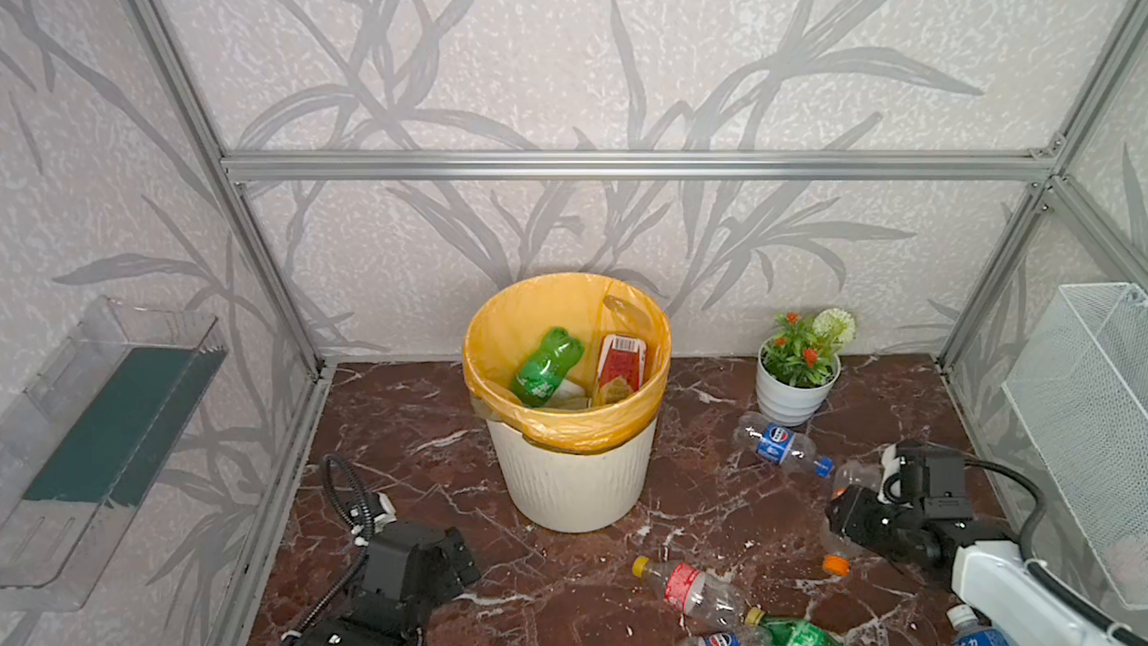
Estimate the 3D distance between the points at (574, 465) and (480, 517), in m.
0.25
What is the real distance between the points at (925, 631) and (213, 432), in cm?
104.9
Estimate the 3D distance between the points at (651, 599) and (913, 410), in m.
0.59
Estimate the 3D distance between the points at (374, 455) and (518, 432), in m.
0.41
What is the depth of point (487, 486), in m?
1.06
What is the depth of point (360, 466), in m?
1.08
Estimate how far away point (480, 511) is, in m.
1.03
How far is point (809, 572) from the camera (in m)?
0.96
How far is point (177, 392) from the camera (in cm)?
70.0
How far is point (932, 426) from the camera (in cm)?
114.3
